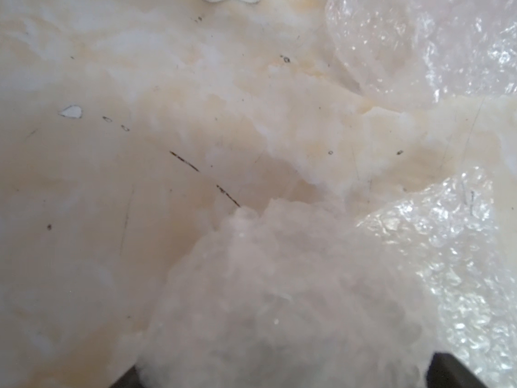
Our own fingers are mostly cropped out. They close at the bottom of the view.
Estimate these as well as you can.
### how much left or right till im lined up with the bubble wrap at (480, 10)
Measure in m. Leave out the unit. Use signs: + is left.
-0.08

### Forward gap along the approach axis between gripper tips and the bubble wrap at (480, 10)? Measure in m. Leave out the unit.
0.09

